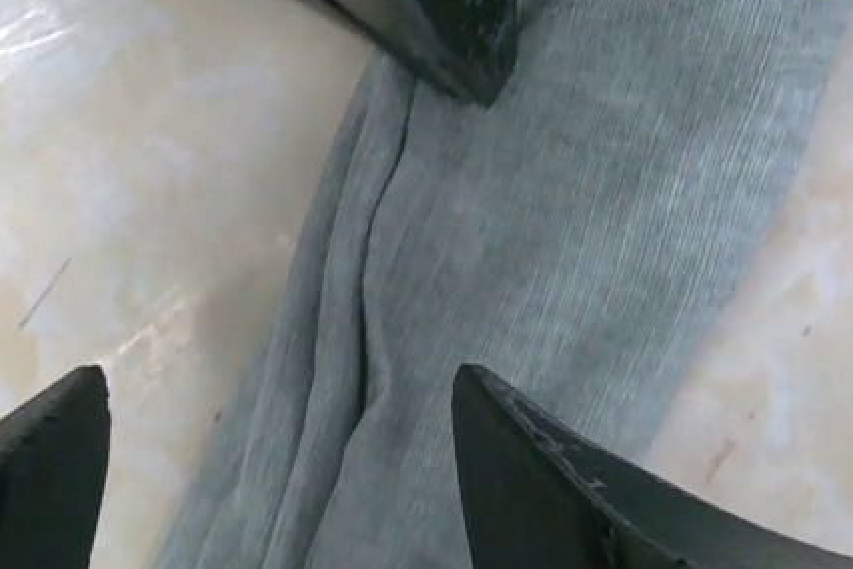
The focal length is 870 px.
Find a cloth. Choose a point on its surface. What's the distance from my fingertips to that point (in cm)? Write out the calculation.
Where the fingertips would meet: pixel (279, 384), depth ≈ 14.9 cm
Cloth: pixel (535, 227), depth ≈ 17.6 cm
Ahead = object depth - fingertip depth = 17.6 - 14.9 = 2.7 cm
Right of the fingertips ≈ 5.1 cm
Down from the fingertips ≈ -2.8 cm
Distance = √(ahead² + right² + down²) = √(2.7² + 5.1² + (-2.8)²) = 6.4 cm
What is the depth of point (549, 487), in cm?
9.4
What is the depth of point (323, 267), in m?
0.189
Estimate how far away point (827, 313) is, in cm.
19.1
